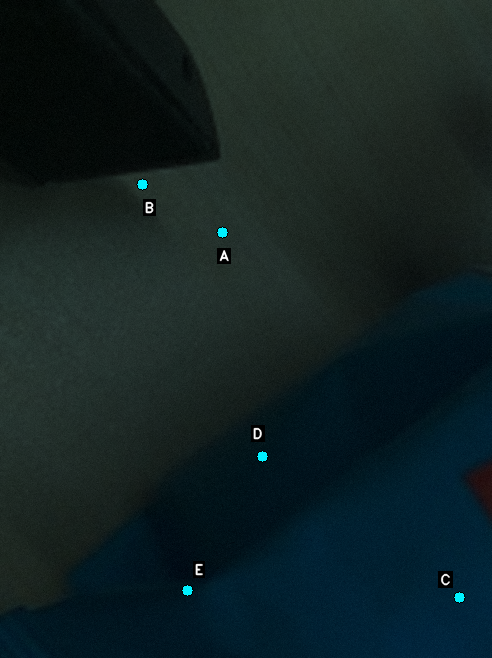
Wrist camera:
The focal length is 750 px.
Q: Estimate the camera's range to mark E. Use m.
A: 0.063
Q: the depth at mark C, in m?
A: 0.060
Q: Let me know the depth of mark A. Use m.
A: 0.131
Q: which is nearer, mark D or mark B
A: mark D
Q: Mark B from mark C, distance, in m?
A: 0.088
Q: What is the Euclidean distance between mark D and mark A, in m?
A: 0.047
